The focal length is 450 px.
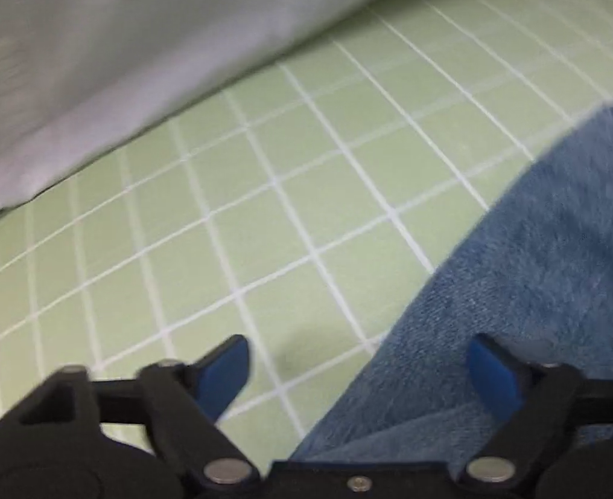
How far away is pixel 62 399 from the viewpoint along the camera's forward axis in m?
0.079

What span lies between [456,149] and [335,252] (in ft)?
0.262

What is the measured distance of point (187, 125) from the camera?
0.836 feet

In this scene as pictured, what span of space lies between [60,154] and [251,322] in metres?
0.179

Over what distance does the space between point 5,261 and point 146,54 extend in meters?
0.155

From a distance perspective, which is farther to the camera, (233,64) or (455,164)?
(233,64)

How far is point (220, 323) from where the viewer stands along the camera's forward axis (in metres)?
0.188

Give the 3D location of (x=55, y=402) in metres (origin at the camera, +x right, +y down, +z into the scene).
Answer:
(-0.052, 0.031, 0.078)

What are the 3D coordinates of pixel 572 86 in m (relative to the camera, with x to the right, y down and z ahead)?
(0.152, -0.094, 0.212)

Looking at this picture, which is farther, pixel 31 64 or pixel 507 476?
pixel 31 64

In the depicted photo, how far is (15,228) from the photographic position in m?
0.250

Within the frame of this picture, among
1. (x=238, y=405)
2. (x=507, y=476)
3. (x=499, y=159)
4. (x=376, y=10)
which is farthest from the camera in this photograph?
(x=376, y=10)

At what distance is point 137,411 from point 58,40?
8.43 inches

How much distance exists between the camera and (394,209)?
7.77 inches

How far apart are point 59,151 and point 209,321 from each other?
0.538 feet

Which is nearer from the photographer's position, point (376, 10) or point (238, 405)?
point (238, 405)

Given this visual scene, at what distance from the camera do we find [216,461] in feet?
0.199

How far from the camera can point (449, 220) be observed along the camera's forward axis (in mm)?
189

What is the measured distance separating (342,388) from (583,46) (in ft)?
0.835

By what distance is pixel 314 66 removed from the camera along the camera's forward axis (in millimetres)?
258

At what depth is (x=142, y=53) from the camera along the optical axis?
232 mm

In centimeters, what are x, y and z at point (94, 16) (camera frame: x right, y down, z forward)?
(-11.9, -12.2, 19.9)

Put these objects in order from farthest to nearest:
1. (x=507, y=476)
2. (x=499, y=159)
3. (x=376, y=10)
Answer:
(x=376, y=10)
(x=499, y=159)
(x=507, y=476)
